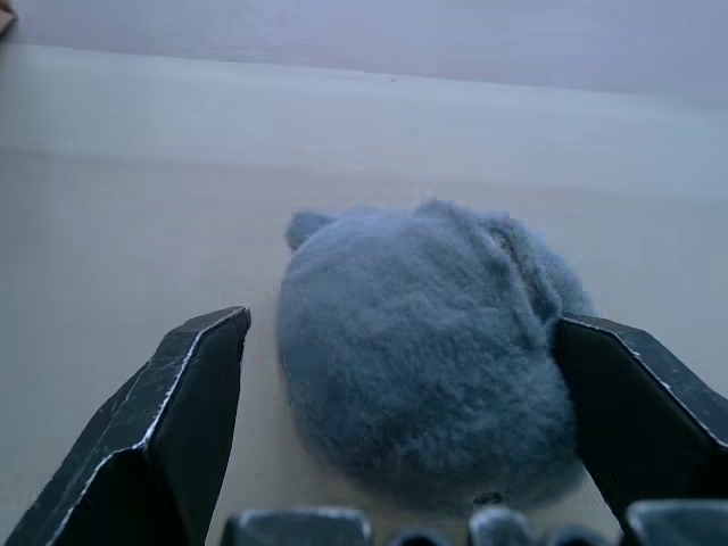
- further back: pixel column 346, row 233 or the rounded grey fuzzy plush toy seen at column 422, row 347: pixel column 346, row 233
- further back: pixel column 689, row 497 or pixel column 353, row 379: pixel column 353, row 379
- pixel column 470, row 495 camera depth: 79 mm
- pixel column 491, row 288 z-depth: 87 mm
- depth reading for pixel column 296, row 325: 97 mm
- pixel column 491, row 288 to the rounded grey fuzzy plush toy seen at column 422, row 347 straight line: 19 mm
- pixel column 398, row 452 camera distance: 77 mm
